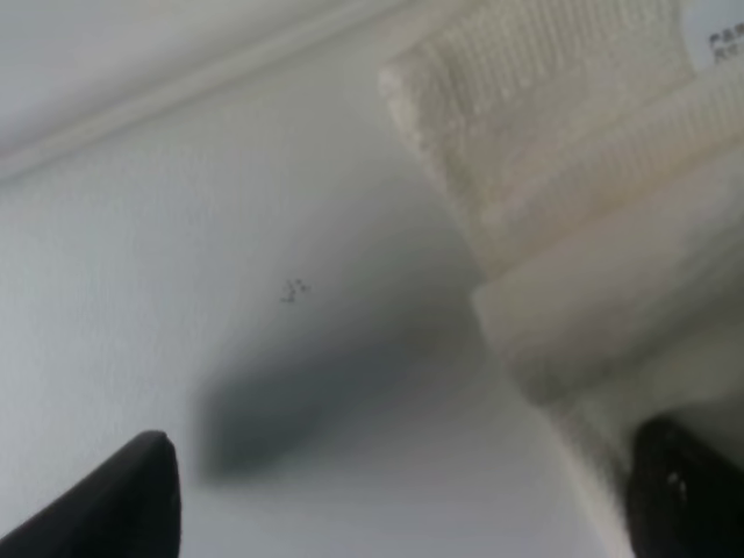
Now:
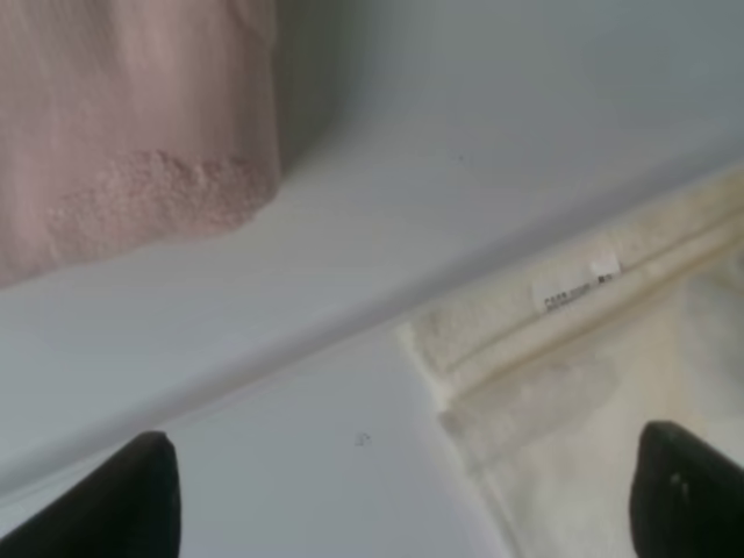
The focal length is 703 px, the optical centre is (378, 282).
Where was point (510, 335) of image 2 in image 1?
[627, 114]
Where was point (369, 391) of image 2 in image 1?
[326, 219]
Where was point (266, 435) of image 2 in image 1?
[133, 292]
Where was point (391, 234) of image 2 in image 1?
out of view
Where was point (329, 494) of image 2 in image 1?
[256, 407]
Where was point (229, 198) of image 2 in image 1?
out of view
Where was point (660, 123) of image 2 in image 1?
out of view
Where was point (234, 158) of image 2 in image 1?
out of view
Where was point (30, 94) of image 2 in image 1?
out of view
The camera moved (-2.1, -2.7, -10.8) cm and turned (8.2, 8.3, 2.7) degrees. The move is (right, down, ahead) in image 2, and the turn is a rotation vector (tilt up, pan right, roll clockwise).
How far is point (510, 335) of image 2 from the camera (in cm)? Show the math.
In image 1: (627, 114)
Lens distortion: small
Corrected for the turn = (627, 114) rotated by (-8.2, -8.3, -2.7) degrees = (507, 214)
Disparity in y = 214 - 335 = -121 px
Pixels from centre = 214 - 282 = -68 px
Depth = (focal length × move down - pixels from centre × move ahead) / disparity = (703 × (-2.7) - (-68) × (-10.8)) / (-121) = (-1898.1 - 734.4) / (-121) = -2632.5 / (-121) = 21.8 cm
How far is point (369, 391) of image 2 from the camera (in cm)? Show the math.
In image 1: (326, 219)
Lens distortion: small
Corrected for the turn = (326, 219) rotated by (-8.2, -8.3, -2.7) degrees = (221, 325)
Disparity in x = 221 - 369 = -148 px
Pixels from centre = 221 - 378 = -157 px
Depth = (focal length × move right - pixels from centre × move ahead) / disparity = (703 × (-2.1) - (-157) × (-10.8)) / (-148) = (-1476.3 - 1695.6) / (-148) = -3171.9 / (-148) = 21.4 cm
